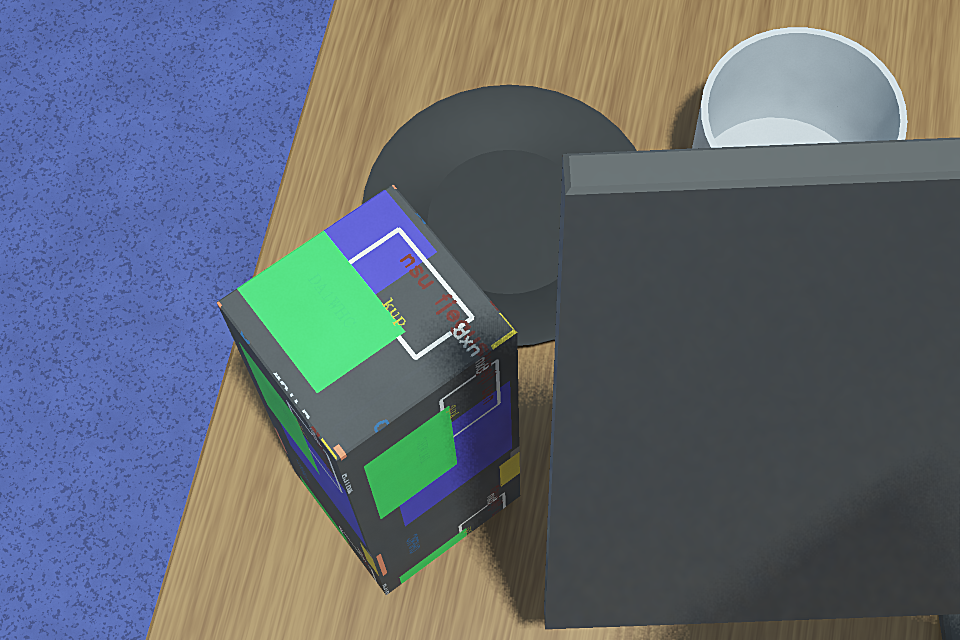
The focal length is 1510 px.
**Question:** Does the camera see point (631, 575) from a shorter distance than point (523, 363)? Reply YES or NO.
**Answer:** YES.

**Question:** Tell me if the box seen at (385, 384) is nearer to the camera than 80 centimetres. Reply YES or NO.
**Answer:** YES.

**Question:** how far is it point (250, 149) to the box seen at (385, 384)
Round it. Tell me briefly.
**Answer:** About 110 centimetres.

**Question:** What is the true 3D distance from point (387, 245) to point (497, 425)? Round it. Tell me briefly.
**Answer:** Around 9 centimetres.

